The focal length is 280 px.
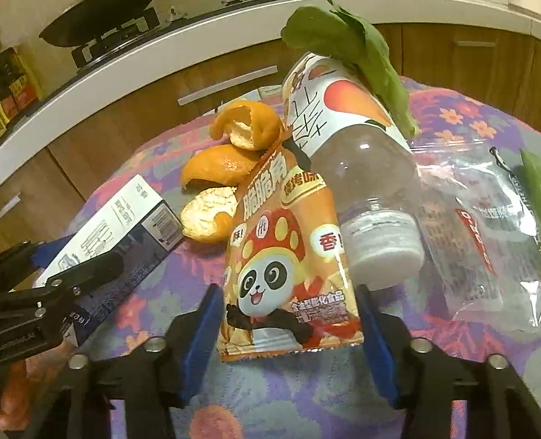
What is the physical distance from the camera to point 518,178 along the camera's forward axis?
13.0 cm

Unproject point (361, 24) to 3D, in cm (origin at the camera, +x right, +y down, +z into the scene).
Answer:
(4.9, -11.3, 12.3)

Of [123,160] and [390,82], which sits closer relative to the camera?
[390,82]

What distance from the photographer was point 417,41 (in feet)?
1.180

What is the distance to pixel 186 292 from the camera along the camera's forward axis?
170 millimetres

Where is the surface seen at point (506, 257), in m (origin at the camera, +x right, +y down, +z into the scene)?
(0.136, 0.022, 0.116)

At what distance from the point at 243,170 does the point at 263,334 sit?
141mm

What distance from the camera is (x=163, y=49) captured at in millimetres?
285

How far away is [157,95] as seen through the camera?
13.14 inches

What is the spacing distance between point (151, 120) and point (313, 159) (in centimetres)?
32.7

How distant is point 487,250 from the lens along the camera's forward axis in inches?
4.91

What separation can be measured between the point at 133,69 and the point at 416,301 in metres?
0.386

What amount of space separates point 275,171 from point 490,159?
18.2 centimetres

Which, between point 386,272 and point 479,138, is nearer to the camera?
point 386,272

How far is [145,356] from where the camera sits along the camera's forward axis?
0.070 metres

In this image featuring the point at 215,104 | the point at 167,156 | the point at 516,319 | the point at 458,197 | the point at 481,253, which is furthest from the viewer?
the point at 215,104

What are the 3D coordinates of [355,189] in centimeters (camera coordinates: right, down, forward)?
(3.5, -1.3, 11.0)

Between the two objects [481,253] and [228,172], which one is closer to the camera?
[481,253]

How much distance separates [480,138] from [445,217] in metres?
0.112

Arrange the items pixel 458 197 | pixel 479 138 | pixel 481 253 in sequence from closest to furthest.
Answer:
pixel 481 253 < pixel 458 197 < pixel 479 138

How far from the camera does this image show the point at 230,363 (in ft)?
0.437

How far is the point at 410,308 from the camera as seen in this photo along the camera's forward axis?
126 millimetres

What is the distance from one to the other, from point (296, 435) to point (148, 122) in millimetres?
401
